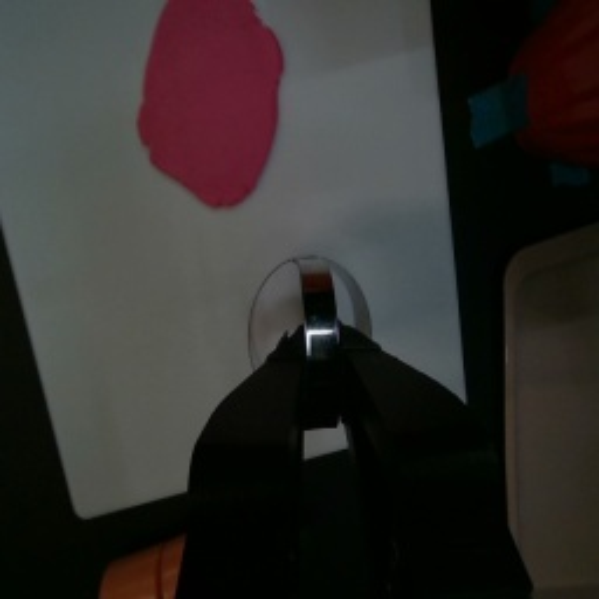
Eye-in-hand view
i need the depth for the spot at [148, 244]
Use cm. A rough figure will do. 21 cm
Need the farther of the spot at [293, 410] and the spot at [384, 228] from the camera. The spot at [384, 228]
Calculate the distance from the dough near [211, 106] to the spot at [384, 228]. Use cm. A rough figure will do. 11 cm
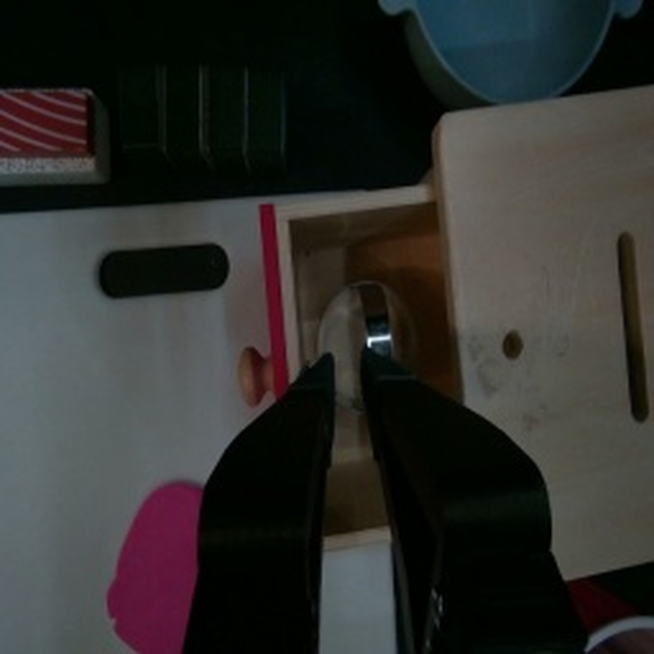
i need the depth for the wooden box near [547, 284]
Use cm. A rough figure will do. 17 cm
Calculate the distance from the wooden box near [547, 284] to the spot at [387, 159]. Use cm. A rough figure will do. 13 cm
